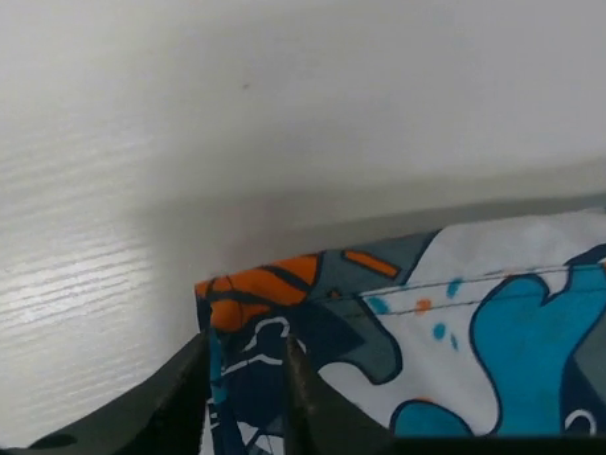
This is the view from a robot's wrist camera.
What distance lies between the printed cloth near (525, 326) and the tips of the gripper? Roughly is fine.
Close to 99 mm.
